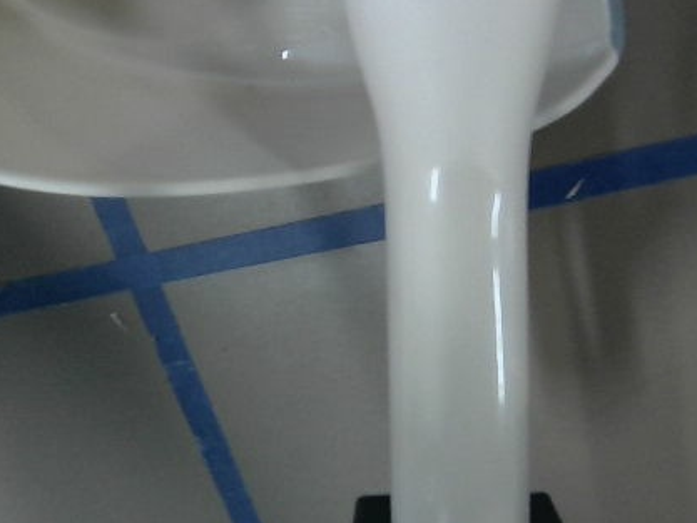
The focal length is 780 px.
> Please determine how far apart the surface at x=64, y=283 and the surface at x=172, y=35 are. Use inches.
approximately 3 inches
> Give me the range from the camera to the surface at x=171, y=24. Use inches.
approximately 7 inches
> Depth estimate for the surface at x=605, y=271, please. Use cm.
approximately 19 centimetres
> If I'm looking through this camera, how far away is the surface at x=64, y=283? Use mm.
approximately 228 millimetres
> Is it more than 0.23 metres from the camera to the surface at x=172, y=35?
no
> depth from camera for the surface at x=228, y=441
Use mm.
approximately 242 millimetres
